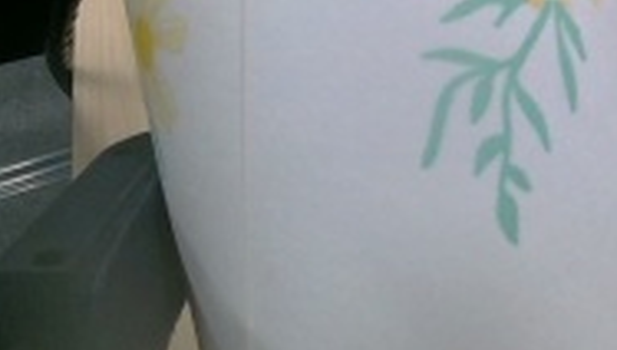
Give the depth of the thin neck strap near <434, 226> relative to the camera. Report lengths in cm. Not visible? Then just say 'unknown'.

unknown

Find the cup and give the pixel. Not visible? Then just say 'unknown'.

<397, 94>

